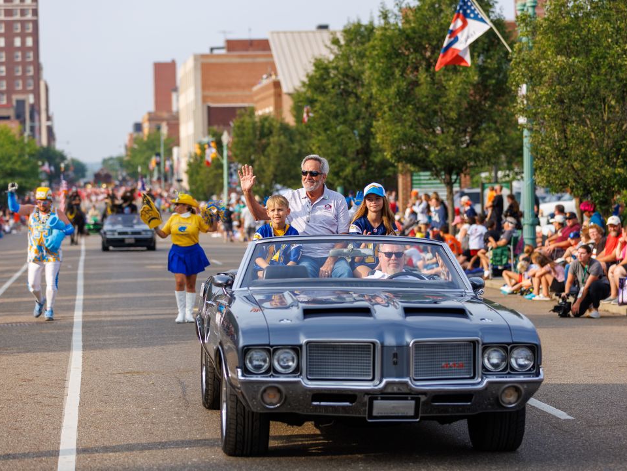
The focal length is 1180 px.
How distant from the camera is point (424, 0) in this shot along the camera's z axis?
33.6 meters

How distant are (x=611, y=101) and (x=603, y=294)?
6199mm

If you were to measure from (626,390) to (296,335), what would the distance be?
4.51 metres

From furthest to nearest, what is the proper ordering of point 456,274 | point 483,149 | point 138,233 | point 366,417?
point 138,233, point 483,149, point 456,274, point 366,417

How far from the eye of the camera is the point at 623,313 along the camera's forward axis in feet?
58.3

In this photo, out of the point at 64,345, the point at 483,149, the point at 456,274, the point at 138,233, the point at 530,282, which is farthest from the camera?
the point at 138,233

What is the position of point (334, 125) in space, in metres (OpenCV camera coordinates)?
(0.88, -4.52, 48.77)

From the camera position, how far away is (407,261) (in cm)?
873

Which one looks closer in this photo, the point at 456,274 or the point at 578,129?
the point at 456,274

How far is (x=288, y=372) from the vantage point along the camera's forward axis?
6.96 metres

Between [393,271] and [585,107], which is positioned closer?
[393,271]

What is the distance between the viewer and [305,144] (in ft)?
219

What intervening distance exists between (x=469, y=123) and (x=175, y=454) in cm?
2666

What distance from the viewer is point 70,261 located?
3430cm

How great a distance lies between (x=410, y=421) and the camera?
6.98 metres

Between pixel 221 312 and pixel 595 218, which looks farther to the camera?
pixel 595 218

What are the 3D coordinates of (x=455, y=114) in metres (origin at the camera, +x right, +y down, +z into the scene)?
(3.92, -3.35, 32.54)

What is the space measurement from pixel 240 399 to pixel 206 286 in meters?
2.76

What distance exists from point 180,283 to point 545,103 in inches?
383

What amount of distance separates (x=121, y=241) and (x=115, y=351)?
2738 cm

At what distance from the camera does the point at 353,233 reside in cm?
918

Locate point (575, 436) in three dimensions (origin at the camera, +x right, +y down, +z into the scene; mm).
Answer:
(1823, 1395, 8199)

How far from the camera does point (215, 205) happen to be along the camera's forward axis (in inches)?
546
